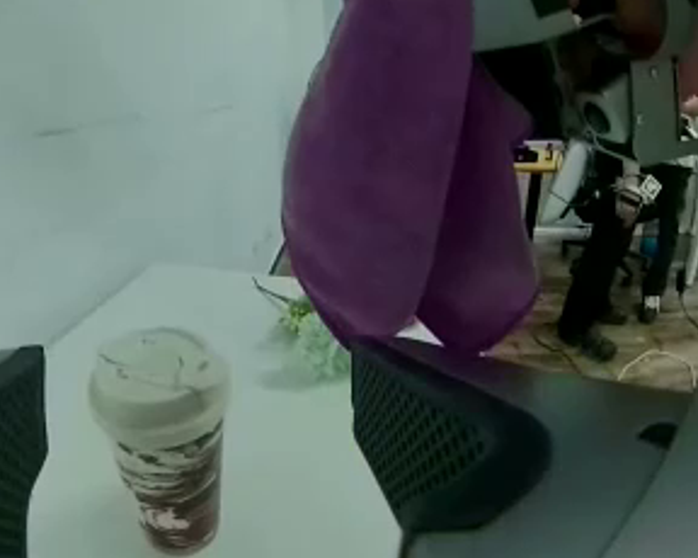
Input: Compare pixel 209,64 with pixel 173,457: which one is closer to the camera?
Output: pixel 173,457
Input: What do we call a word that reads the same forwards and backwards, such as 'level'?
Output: It is called a palindrome.
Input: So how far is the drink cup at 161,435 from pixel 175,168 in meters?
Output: about 0.804m
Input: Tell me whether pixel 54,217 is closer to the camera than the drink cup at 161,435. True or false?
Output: false
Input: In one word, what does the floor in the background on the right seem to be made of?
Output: Wood
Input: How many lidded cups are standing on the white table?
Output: Just one
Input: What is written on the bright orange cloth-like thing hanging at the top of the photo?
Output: The hanging thing is purple rather than orange, and no writing can be seen on it.
